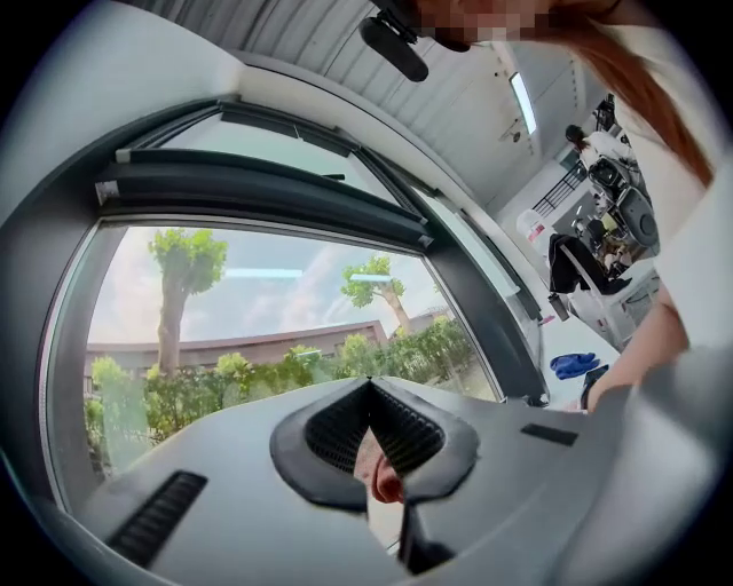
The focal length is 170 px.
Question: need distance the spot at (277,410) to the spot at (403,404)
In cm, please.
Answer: 5.9 cm

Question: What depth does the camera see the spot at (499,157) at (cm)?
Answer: 222.6 cm

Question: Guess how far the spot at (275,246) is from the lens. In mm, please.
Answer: 333 mm

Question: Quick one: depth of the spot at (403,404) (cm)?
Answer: 7.4 cm

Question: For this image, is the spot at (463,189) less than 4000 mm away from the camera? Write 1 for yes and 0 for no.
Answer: 1

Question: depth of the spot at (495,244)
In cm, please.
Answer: 245.9 cm

